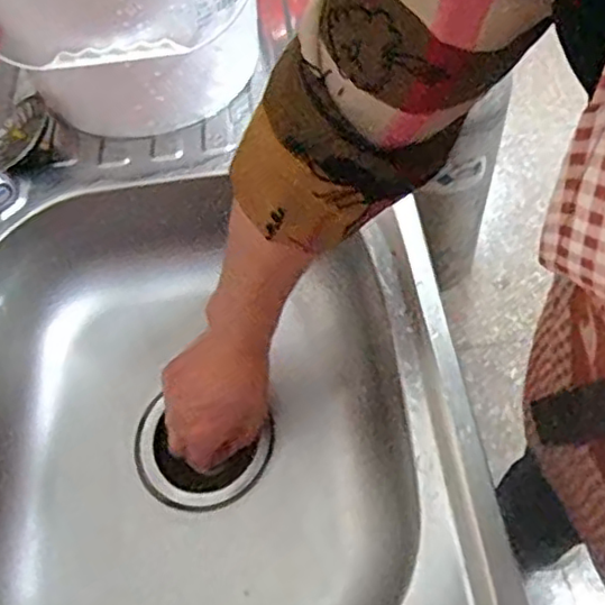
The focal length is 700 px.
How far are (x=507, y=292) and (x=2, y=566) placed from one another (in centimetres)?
105.1

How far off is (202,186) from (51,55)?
171 mm

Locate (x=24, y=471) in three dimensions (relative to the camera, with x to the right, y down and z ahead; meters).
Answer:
(-0.220, 0.130, 0.576)

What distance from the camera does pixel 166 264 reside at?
646 millimetres

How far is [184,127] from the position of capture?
61.2 cm

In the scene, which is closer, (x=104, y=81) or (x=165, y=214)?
(x=104, y=81)

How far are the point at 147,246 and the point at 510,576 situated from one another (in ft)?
1.289

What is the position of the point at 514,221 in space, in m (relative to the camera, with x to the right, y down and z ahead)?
(0.432, -0.169, 1.418)

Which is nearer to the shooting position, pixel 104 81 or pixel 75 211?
pixel 104 81

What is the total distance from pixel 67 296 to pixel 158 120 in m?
0.173

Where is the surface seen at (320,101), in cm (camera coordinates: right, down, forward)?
(0.9, -10.1, 33.8)

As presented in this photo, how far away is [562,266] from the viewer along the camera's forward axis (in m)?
0.235

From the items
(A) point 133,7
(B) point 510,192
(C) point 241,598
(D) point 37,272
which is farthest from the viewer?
(B) point 510,192

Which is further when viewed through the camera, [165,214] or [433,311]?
[165,214]

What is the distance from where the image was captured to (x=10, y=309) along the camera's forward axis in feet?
1.906

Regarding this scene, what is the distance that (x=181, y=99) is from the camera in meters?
0.587

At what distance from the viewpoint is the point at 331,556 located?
1.772 feet

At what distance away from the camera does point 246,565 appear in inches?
21.58

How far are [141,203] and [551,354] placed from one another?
36.6 centimetres

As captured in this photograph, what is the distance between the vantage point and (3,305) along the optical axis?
1.890 feet

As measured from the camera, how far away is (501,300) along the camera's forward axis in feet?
4.462

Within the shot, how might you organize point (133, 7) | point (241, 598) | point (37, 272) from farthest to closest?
point (37, 272) > point (241, 598) > point (133, 7)

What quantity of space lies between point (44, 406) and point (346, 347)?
0.257 meters
